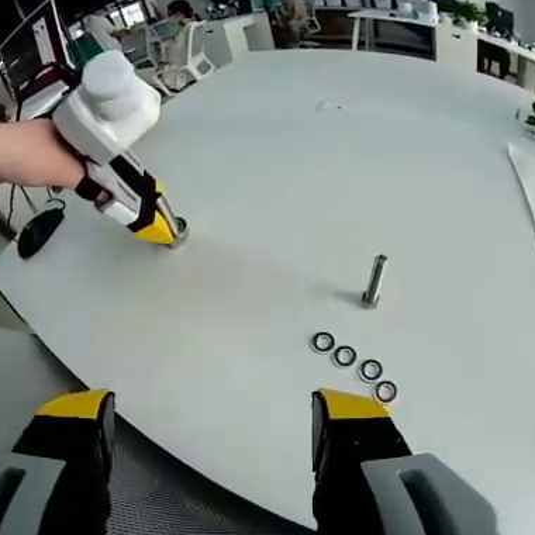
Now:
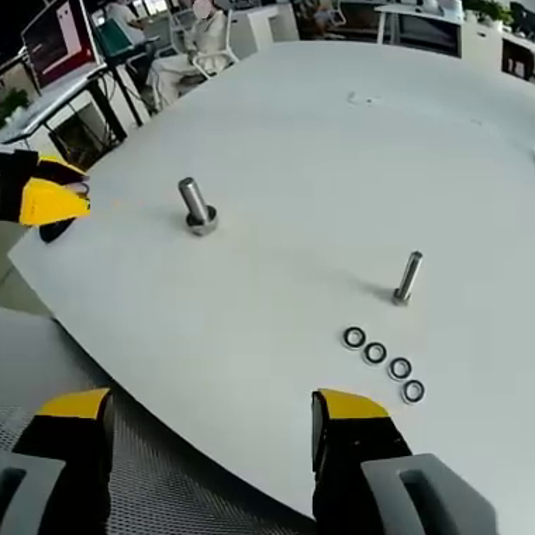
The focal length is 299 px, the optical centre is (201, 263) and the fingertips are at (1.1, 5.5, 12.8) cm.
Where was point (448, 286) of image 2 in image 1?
[418, 286]
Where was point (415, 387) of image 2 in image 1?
[387, 387]
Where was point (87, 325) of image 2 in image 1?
[66, 342]
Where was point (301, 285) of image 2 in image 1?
[271, 293]
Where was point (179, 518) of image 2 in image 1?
[165, 525]
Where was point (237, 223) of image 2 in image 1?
[207, 234]
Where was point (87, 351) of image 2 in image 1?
[68, 366]
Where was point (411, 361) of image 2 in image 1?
[382, 362]
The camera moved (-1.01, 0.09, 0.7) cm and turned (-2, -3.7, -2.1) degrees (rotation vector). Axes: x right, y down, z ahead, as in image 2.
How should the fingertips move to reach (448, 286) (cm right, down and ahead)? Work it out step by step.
Same point in image 1: (418, 286)
Lens distortion: too large to triangulate
Depth by eye ≈ 20.0 cm
Right of the camera ≈ 22.3 cm
Down from the camera ≈ 2.1 cm
From the fingertips = (right, down, depth) - fingertips = (22.3, 2.1, 20.0) - (1.1, 5.5, 12.8) = (21.2, -3.4, 7.2) cm
Between the fingers? no
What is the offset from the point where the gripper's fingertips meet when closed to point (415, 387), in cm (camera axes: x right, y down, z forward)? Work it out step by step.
Same point in image 1: (387, 387)
Lens distortion: too large to triangulate
Depth by eye ≈ 16.7 cm
Right of the camera ≈ 16.1 cm
Down from the camera ≈ 9.3 cm
From the fingertips = (right, down, depth) - fingertips = (16.1, 9.3, 16.7) - (1.1, 5.5, 12.8) = (15.0, 3.8, 3.9) cm
Between the fingers? no
